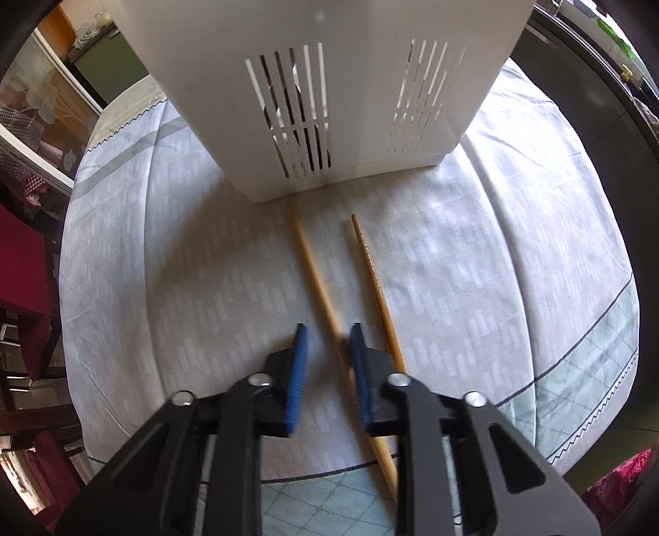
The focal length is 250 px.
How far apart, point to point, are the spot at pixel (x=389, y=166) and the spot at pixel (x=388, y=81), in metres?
around 0.068 metres
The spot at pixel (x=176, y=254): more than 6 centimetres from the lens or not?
yes
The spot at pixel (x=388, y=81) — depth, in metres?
around 0.073 metres
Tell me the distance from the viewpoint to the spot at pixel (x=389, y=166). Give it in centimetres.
around 13.9 centimetres
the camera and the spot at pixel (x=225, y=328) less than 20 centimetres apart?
yes
